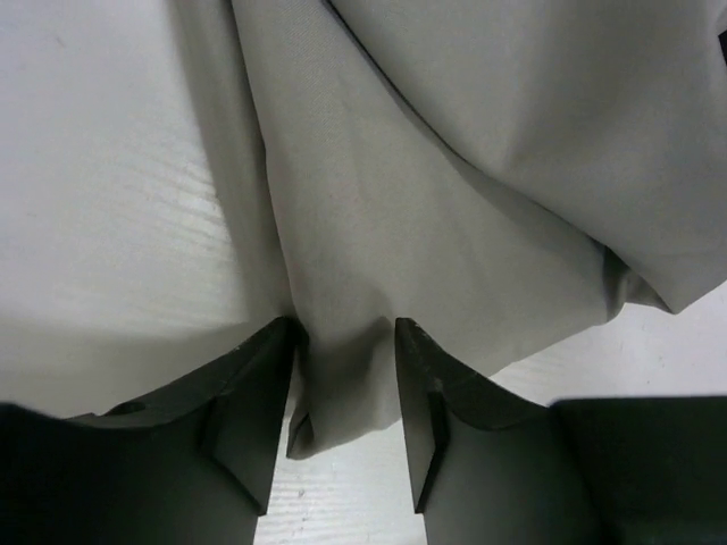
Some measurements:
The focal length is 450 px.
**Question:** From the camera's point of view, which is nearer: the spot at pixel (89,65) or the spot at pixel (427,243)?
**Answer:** Pretty sure it's the spot at pixel (89,65).

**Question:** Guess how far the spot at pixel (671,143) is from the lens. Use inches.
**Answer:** It's about 6.8 inches away.

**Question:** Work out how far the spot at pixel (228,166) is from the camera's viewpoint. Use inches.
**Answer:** Approximately 5.4 inches.

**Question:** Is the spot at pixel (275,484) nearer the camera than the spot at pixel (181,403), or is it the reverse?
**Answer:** The spot at pixel (181,403) is in front.

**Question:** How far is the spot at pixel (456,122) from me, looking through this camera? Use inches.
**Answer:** Depth: 6.5 inches.

